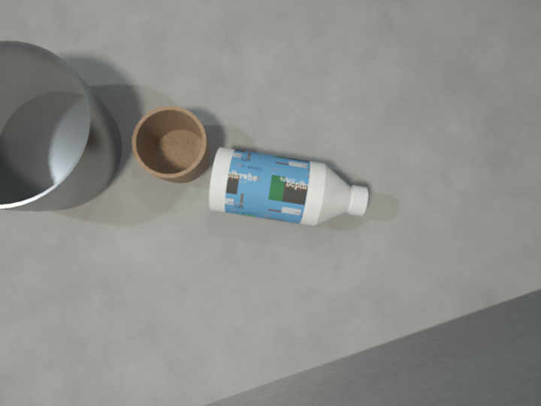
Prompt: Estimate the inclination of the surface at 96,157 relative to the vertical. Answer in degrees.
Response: 2°

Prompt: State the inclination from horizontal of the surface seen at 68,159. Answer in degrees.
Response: 0°

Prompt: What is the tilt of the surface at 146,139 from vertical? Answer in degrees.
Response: 4°

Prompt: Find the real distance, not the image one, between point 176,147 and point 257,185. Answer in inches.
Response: 5 in

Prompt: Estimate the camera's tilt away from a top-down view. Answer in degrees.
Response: 7°

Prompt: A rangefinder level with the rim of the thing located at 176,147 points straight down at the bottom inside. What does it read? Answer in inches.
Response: 2 in

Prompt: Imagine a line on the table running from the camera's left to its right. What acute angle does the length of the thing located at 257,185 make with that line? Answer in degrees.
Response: 9°

